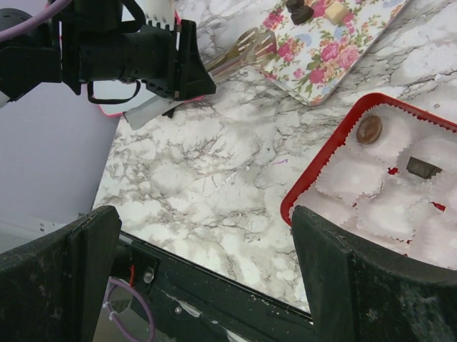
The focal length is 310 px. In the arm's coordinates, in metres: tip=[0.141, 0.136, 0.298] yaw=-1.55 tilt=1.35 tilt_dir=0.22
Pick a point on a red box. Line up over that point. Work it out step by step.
Red box: pixel (372, 100)
Where the gripper would land: (379, 265)
Offset right in the image ≈ 0.042 m, after correcting for the viewing angle (in raw pixels, the point is left of the landing spot)
Offset up in the image ≈ 0.179 m
Image right, in the arm's axes = (cos(yaw), sin(yaw)) = (cos(-1.55), sin(-1.55)) = (0.021, -1.000)
Image up, in the arm's axes = (-sin(yaw), cos(yaw)) = (1.000, 0.021)
Move = offset right · image right + offset up · image up = 0.042 · (0.021, -1.000) + 0.179 · (1.000, 0.021) = (0.180, -0.038) m
Target = tip + move = (0.141, 0.136) + (0.180, -0.038) = (0.321, 0.098) m
Distance to move = √(0.180² + (-0.038)²) = 0.184 m
Lined up already (within 0.02 m)? 0.184 ≥ 0.02, so no
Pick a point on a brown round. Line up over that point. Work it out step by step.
Brown round: pixel (370, 127)
Where the gripper would land: (379, 265)
Offset right in the image ≈ 0.028 m, after correcting for the viewing angle (in raw pixels, the point is left of the landing spot)
Offset up in the image ≈ 0.158 m
Image right, in the arm's axes = (cos(yaw), sin(yaw)) = (cos(-1.55), sin(-1.55)) = (0.021, -1.000)
Image up, in the arm's axes = (-sin(yaw), cos(yaw)) = (1.000, 0.021)
Move = offset right · image right + offset up · image up = 0.028 · (0.021, -1.000) + 0.158 · (1.000, 0.021) = (0.159, -0.025) m
Target = tip + move = (0.141, 0.136) + (0.159, -0.025) = (0.300, 0.111) m
Distance to move = √(0.159² + (-0.025)²) = 0.161 m
Lined up already (within 0.02 m)? 0.161 ≥ 0.02, so no
